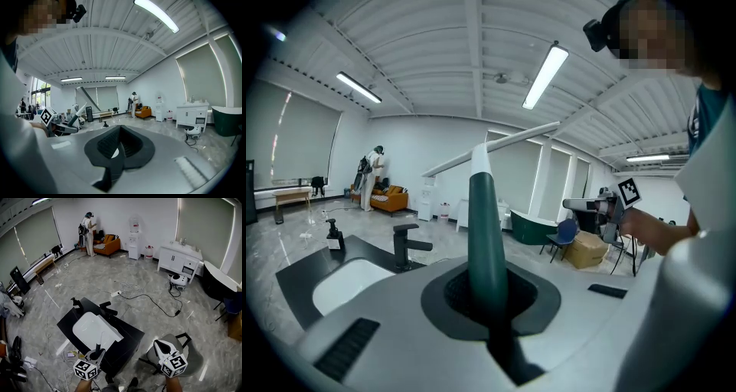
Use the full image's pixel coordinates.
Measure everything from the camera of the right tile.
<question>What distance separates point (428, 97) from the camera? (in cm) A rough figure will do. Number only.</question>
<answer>212</answer>
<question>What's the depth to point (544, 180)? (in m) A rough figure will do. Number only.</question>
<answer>3.28</answer>
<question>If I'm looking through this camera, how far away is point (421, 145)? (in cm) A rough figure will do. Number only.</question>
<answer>285</answer>
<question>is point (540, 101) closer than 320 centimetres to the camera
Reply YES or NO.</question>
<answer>YES</answer>
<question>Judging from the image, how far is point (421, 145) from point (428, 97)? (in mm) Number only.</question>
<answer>1311</answer>
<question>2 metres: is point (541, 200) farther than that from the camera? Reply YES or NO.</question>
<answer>YES</answer>
